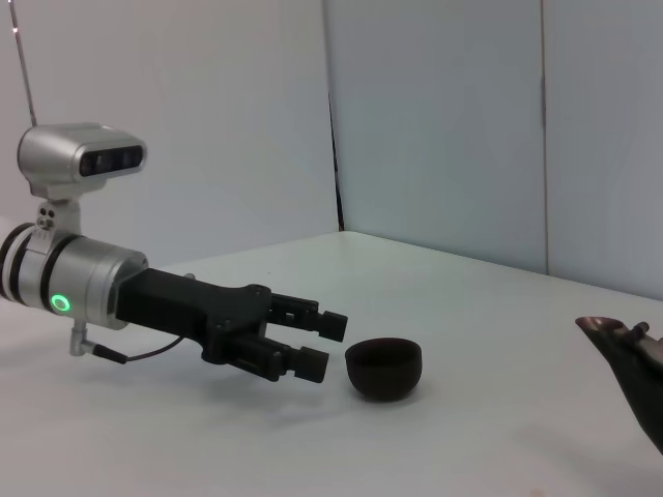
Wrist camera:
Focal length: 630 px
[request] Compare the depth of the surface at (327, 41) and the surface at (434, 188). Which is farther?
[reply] The surface at (327, 41).
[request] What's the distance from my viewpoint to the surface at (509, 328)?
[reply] 521 millimeters.
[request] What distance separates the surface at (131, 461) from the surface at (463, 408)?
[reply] 202 millimeters.
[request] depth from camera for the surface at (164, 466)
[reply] 359 millimeters.
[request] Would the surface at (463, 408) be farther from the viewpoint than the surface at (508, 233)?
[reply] No.
